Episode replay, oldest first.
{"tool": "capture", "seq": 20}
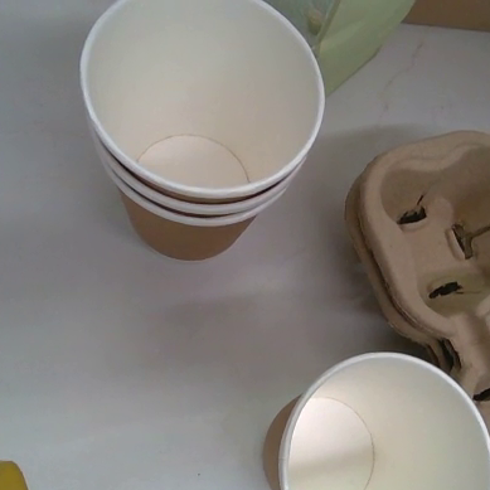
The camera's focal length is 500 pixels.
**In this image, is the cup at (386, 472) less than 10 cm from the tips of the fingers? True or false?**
false

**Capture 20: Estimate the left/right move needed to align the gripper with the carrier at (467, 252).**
11.6 cm right

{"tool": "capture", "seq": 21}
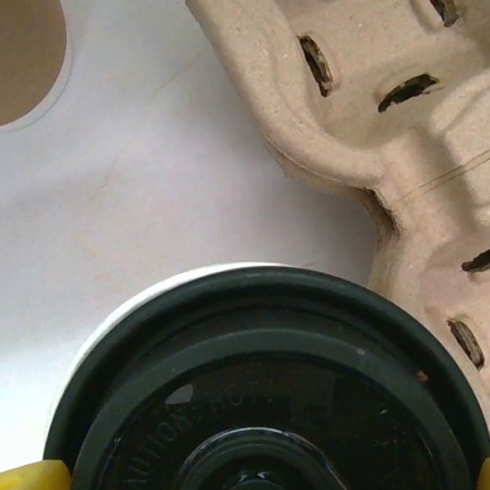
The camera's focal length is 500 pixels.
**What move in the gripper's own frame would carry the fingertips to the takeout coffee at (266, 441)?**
0.2 cm left / 1.5 cm up / 0.5 cm back

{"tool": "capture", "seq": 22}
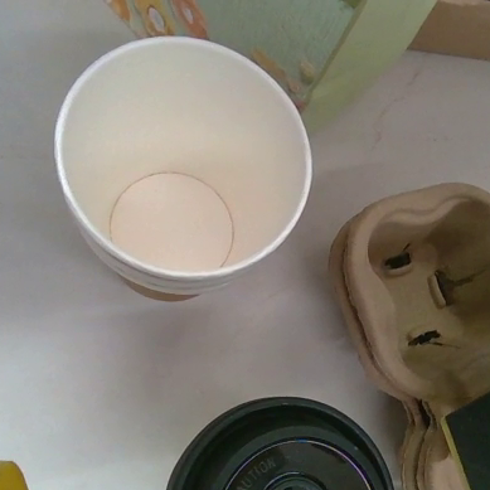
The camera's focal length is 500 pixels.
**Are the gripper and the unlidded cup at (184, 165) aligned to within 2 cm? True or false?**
false

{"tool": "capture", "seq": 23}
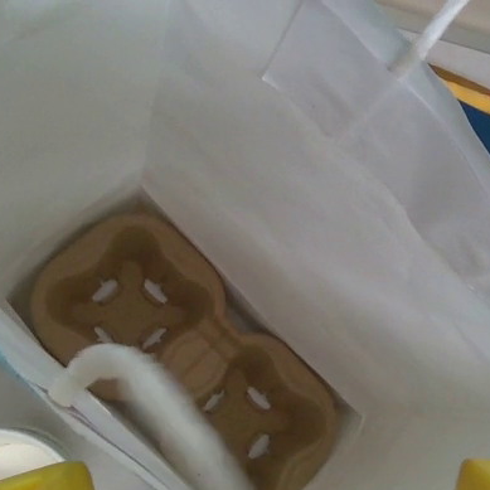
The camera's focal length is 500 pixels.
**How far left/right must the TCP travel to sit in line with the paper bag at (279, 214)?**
0.3 cm right

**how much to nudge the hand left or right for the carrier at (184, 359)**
5.5 cm left

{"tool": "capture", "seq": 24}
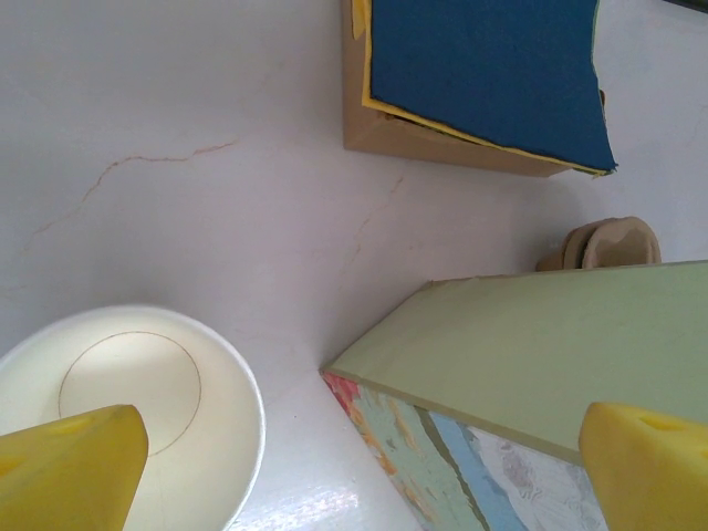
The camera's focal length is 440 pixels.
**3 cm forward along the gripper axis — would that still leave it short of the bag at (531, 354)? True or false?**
true

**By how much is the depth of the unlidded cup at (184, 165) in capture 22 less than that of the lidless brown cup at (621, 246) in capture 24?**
11.3 cm

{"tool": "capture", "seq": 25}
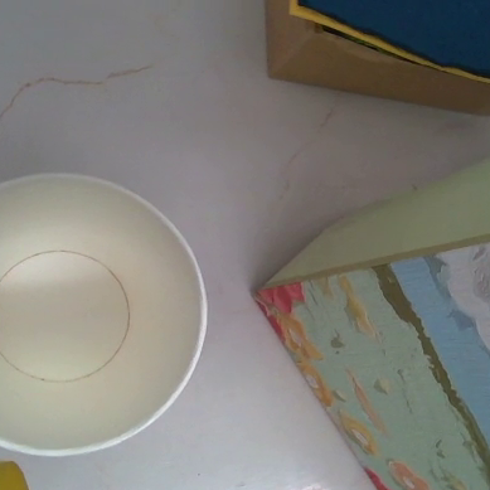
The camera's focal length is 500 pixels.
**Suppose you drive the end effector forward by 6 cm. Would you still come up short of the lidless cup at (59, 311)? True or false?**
true

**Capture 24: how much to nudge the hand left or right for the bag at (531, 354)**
6.4 cm right

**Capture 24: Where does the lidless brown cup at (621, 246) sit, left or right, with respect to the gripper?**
right

